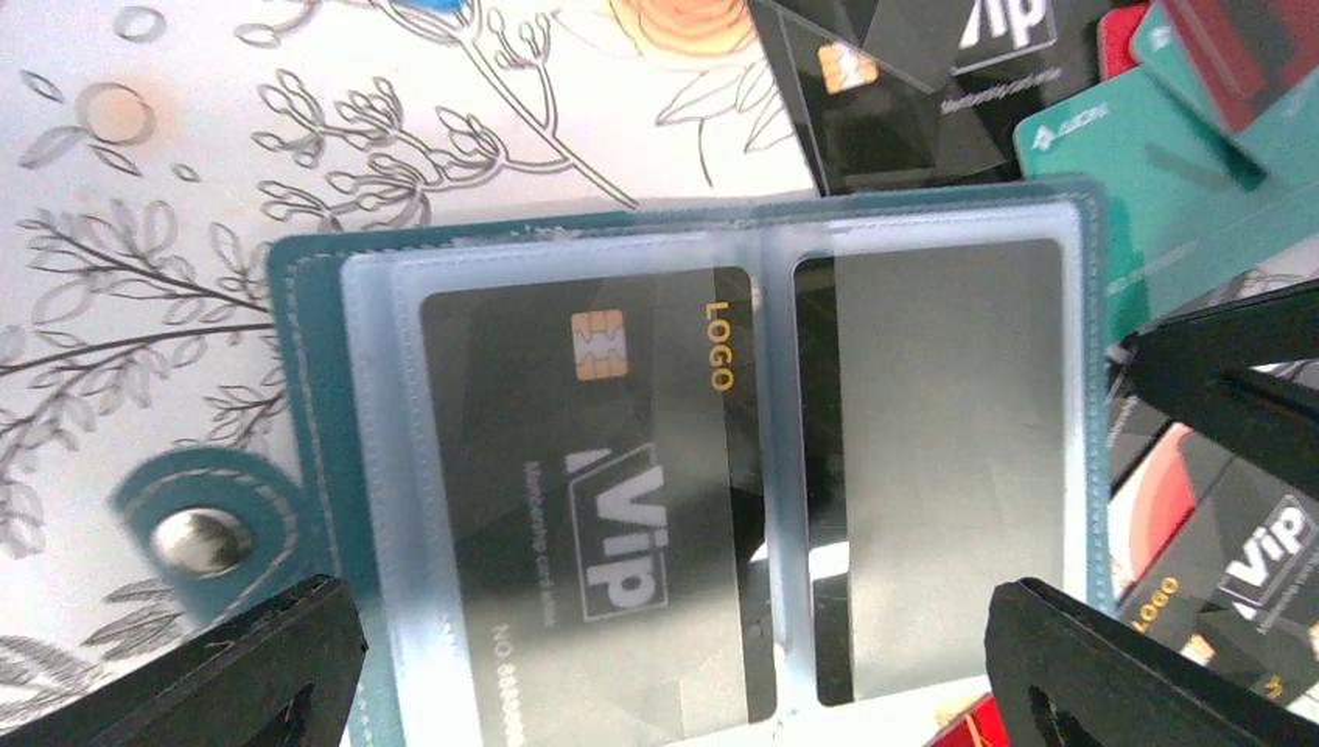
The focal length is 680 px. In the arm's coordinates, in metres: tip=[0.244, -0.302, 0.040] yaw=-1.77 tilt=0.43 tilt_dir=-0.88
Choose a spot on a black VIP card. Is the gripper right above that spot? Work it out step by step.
Black VIP card: pixel (593, 372)
Spot straight below the gripper: (641, 559)
Offset right in the image: about -0.008 m
Offset up in the image: about 0.032 m
Image right, in the arm's axes = (cos(yaw), sin(yaw)) = (cos(-1.77), sin(-1.77)) = (-0.198, -0.980)
Image up, in the arm's axes = (-sin(yaw), cos(yaw)) = (0.980, -0.198)
Move = offset right * image right + offset up * image up = -0.008 * (-0.198, -0.980) + 0.032 * (0.980, -0.198) = (0.033, 0.002) m
Goal = tip + move = (0.244, -0.302) + (0.033, 0.002) = (0.277, -0.300) m
Distance to move = sqrt(0.033^2 + 0.002^2) = 0.033 m
Lined up (within 0.02 m)? 0.033 >= 0.02, so no
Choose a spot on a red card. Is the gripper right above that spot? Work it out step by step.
Red card: pixel (1114, 38)
Spot straight below the gripper: (641, 559)
Offset right in the image: about 0.104 m
Offset up in the image: about 0.096 m
Image right, in the arm's axes = (cos(yaw), sin(yaw)) = (cos(-1.77), sin(-1.77)) = (-0.198, -0.980)
Image up, in the arm's axes = (-sin(yaw), cos(yaw)) = (0.980, -0.198)
Move = offset right * image right + offset up * image up = 0.104 * (-0.198, -0.980) + 0.096 * (0.980, -0.198) = (0.073, -0.121) m
Goal = tip + move = (0.244, -0.302) + (0.073, -0.121) = (0.317, -0.423) m
Distance to move = sqrt(0.073^2 + (-0.121)^2) = 0.141 m
Lined up (within 0.02 m)? 0.141 >= 0.02, so no
